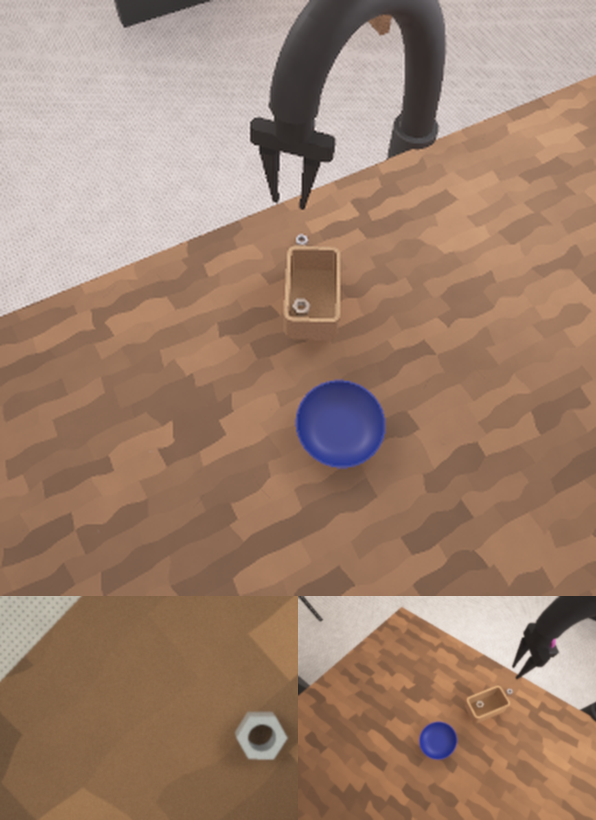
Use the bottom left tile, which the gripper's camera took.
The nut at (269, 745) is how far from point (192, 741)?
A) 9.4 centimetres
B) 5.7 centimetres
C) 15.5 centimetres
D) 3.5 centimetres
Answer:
D)
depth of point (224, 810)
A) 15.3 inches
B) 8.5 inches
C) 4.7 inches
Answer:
B)
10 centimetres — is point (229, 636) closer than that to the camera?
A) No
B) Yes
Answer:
A)
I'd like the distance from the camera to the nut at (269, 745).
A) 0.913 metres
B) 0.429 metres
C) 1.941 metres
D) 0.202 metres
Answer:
D)
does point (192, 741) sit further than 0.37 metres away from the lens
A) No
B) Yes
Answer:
A)
